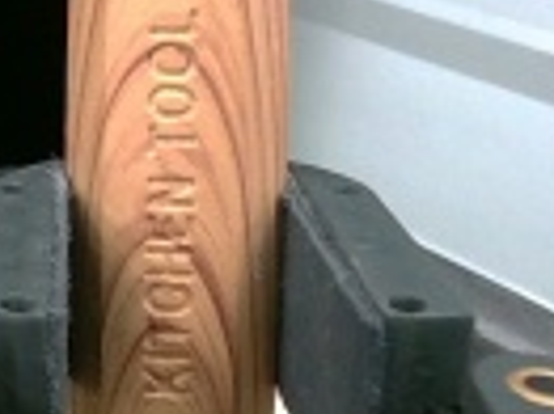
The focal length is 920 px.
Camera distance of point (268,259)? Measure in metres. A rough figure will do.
0.10m
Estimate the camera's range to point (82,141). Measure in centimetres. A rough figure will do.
9cm
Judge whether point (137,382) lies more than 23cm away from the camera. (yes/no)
No
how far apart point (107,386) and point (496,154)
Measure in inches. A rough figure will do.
60in
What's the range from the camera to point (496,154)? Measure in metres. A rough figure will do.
1.58m
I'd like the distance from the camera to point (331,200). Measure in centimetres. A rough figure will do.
10cm
